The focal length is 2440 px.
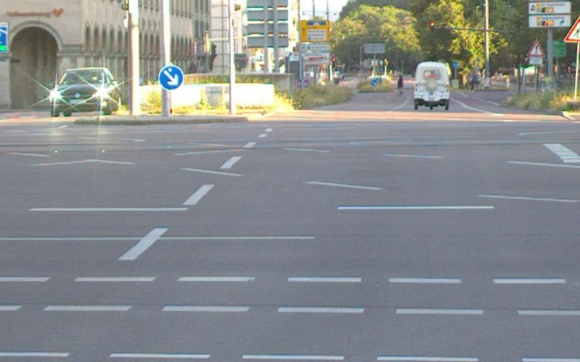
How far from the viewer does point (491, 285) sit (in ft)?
53.1

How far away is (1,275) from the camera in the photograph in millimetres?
16789

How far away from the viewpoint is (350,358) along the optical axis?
12416mm

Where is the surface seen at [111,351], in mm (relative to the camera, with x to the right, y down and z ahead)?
(-925, 877, 12701)

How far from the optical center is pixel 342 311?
48.0ft

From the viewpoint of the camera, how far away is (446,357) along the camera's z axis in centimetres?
1251

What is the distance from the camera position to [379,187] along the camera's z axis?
1025 inches

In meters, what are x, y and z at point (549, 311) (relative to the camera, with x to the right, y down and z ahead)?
(1.58, 0.79, 14.78)

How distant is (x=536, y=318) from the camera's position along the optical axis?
47.1 ft

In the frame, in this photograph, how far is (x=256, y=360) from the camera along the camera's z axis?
12487 millimetres

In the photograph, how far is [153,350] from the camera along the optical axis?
12662mm
